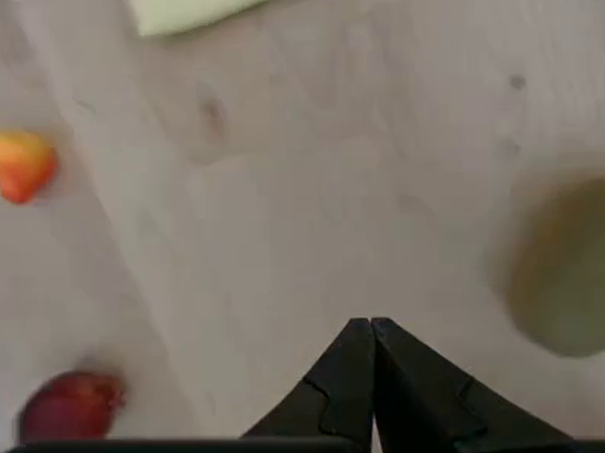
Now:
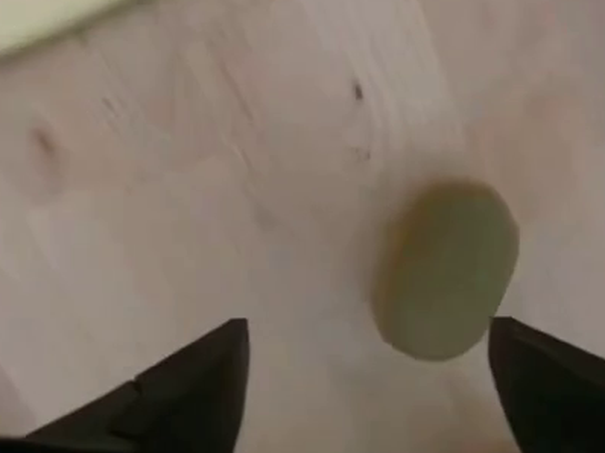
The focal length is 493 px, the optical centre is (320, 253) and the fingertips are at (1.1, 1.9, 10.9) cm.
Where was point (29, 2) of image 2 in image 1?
out of view
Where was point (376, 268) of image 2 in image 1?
[512, 257]
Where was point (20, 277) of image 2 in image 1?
[175, 232]
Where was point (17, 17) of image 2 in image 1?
out of view
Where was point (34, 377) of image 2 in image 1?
[176, 326]
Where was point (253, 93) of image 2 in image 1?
[410, 78]
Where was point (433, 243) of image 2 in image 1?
[581, 237]
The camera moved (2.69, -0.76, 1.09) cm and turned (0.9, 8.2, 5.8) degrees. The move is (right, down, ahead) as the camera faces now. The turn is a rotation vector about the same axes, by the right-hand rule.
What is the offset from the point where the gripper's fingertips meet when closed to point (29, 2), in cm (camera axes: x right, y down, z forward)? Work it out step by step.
In image 1: out of view, so can't triangulate
Depth by eye ≈ 17.2 cm
Right of the camera ≈ -10.3 cm
Down from the camera ≈ -8.9 cm
From the fingertips = (right, down, depth) − fingertips = (-10.3, -8.9, 17.2) − (1.1, 1.9, 10.9) = (-11.4, -10.8, 6.3) cm
Between the fingers? no
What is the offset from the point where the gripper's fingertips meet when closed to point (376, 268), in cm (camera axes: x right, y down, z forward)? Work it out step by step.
In image 1: (512, 257)
Lens distortion: small
Corrected for the turn = (512, 257) rotated by (-0.9, -8.2, -5.8) degrees = (434, 249)
Parallax in x = 434 − 376 = 58 px
Pixels from centre = 434 − 320 = 114 px
Depth = (focal length × move right − pixels from centre × move ahead) ÷ parallax = (493 × 2.69 − 114 × 1.09) ÷ 58 = (1326.17 − 124.26) ÷ 58 = 1201.91 ÷ 58 = 20.7 cm
Right of the camera = (x − centre x) × depth ÷ focal length = (376 − 320) × 20.7 ÷ 493 = 2.4 cm
Down from the camera = (y − centre y) × depth ÷ focal length = (268 − 253) × 20.7 ÷ 493 = 0.6 cm
From the fingertips = (right, down, depth) − fingertips = (2.4, 0.6, 20.7) − (1.1, 1.9, 10.9) = (1.3, -1.3, 9.8) cm
Between the fingers? no
